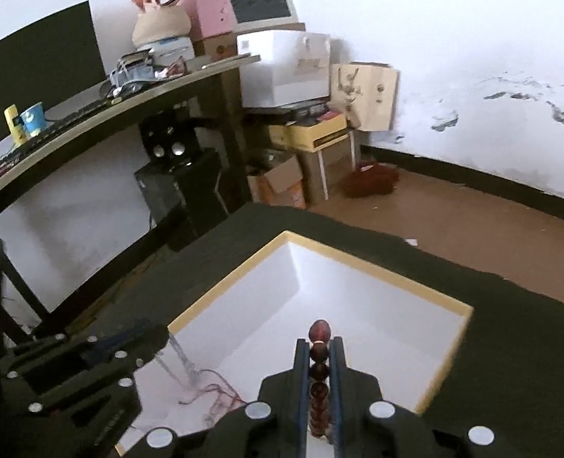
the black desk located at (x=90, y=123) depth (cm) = 62
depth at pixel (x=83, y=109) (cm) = 75
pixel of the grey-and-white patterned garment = Not in the image.
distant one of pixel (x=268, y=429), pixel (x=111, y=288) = pixel (x=111, y=288)
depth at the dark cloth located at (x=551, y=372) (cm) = 25
